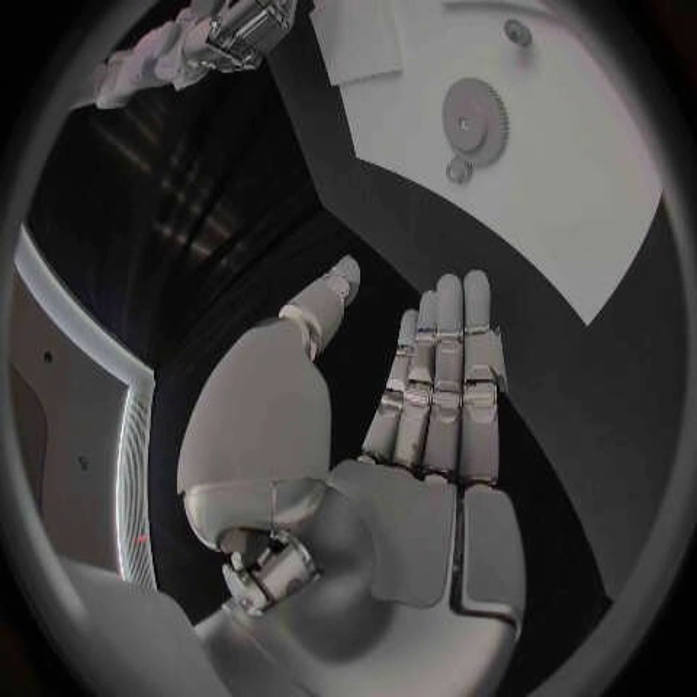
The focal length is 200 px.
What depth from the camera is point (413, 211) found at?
0.796ft

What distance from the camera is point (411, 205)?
0.777 feet

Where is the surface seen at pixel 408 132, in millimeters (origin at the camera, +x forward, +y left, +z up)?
(156, -60, 182)

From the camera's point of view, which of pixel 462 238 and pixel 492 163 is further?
pixel 462 238

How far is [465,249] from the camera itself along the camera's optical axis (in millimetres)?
194

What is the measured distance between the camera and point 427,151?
0.153 m

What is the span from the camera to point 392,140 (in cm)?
18.3

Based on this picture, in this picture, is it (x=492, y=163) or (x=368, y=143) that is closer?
(x=492, y=163)

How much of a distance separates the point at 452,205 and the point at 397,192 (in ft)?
0.333

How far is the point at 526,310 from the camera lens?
14.9 cm

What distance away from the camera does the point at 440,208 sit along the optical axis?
7.57 inches

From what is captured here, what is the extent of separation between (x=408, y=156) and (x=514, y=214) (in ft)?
0.429

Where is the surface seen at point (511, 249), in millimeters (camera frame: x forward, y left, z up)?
(134, -143, 72)

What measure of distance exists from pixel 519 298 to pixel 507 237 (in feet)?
0.171

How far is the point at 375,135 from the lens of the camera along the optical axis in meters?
0.204

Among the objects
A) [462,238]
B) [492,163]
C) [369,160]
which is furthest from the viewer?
[369,160]

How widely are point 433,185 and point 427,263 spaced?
0.113 m
